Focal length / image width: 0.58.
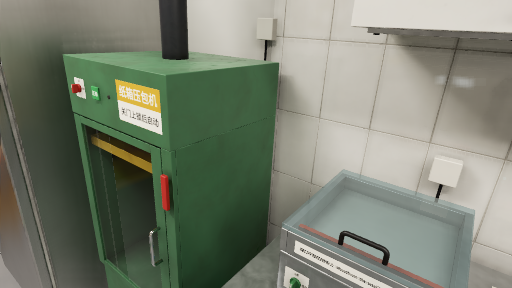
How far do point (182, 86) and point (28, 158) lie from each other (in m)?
0.885

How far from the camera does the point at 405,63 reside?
0.993m

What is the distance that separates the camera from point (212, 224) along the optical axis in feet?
3.684

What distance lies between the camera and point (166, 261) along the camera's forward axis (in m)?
1.059

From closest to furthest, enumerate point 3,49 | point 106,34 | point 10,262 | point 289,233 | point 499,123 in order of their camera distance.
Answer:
point 289,233, point 499,123, point 3,49, point 106,34, point 10,262

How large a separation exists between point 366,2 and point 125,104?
2.432ft

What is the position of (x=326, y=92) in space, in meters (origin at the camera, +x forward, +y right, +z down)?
(1.185, 0.278, -0.203)

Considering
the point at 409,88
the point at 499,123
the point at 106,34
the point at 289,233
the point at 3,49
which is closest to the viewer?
the point at 289,233

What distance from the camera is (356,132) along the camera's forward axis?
115.5cm

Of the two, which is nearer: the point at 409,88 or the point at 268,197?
the point at 409,88

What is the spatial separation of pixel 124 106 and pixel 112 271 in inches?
34.69

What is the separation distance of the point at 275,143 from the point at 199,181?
506mm

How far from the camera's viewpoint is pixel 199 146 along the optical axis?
96.0 centimetres

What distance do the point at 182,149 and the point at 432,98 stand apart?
32.03 inches

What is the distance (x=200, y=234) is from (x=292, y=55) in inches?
30.96

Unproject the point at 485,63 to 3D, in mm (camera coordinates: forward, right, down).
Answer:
(870, 665, -233)

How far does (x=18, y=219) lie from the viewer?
1.333 m

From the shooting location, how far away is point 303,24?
1167mm

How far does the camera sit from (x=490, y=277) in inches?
37.18

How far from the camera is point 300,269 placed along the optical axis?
2.533ft

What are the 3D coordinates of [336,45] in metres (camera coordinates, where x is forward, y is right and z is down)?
(1.113, 0.298, -0.365)

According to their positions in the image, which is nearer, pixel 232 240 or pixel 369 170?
pixel 369 170

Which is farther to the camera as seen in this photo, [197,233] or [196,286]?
[196,286]
